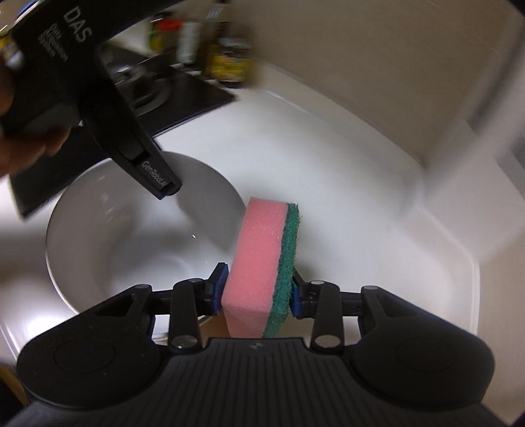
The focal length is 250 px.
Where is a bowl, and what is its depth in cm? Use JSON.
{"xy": [112, 237], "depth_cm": 19.5}
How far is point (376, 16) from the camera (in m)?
0.288
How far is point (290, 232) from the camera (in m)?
0.124
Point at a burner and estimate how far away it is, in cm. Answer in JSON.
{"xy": [144, 91], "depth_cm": 34.8}
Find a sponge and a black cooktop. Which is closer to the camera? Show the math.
Sponge: at (258, 289), depth: about 10.5 cm
Black cooktop: at (192, 97), depth: about 38.9 cm
Depths: 10.5 < 38.9
Closer to the camera: sponge
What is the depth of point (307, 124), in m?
0.424
